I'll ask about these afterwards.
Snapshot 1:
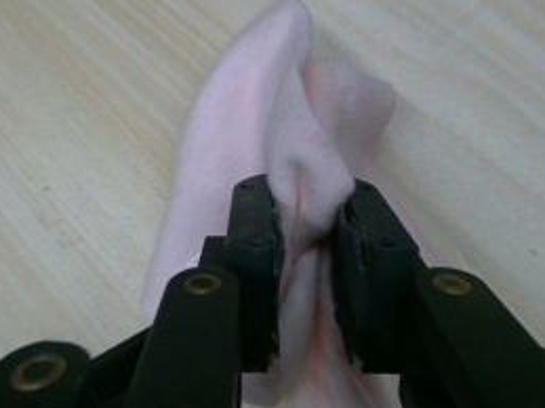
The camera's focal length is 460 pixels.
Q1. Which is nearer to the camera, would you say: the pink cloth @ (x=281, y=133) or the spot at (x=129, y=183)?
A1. pink cloth @ (x=281, y=133)

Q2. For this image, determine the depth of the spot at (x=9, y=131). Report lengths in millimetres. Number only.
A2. 146

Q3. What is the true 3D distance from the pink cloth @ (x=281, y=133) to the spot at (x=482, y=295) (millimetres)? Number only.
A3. 49

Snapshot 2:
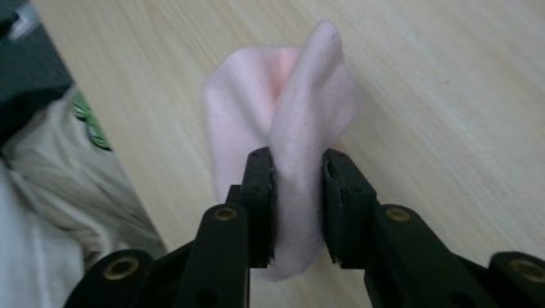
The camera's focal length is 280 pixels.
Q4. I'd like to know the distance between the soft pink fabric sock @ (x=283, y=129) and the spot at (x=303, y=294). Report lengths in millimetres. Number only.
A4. 88

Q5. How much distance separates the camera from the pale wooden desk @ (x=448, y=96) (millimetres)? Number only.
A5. 128

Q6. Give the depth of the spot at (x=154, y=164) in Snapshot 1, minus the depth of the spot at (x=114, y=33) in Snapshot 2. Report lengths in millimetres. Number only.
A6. -35

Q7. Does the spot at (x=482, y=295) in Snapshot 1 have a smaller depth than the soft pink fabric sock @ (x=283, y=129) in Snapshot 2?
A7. Yes.

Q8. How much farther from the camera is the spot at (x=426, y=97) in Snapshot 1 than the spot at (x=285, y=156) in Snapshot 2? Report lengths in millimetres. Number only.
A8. 46

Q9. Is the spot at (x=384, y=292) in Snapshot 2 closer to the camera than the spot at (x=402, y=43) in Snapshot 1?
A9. Yes.

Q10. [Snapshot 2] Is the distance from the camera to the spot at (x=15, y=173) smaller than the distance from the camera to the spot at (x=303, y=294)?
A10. No.

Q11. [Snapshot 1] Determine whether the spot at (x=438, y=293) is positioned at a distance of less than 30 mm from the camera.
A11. No.

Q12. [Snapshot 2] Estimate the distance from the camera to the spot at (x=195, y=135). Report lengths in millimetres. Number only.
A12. 154

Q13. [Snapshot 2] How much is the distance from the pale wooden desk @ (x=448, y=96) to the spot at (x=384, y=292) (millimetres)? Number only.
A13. 104

